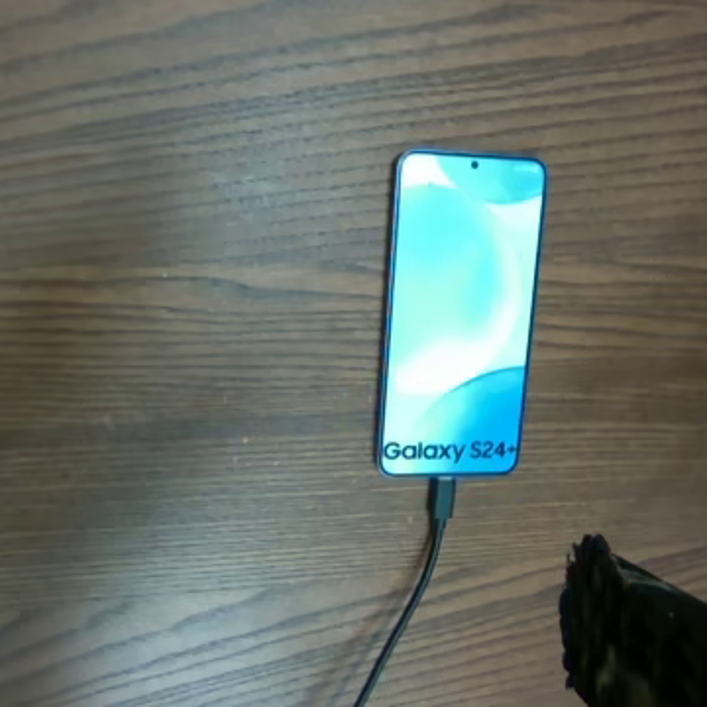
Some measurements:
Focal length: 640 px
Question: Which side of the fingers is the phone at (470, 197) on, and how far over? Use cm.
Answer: It comes to 9.3 centimeters to the right.

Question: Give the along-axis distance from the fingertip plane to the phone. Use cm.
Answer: 23.2 centimeters along the approach axis.

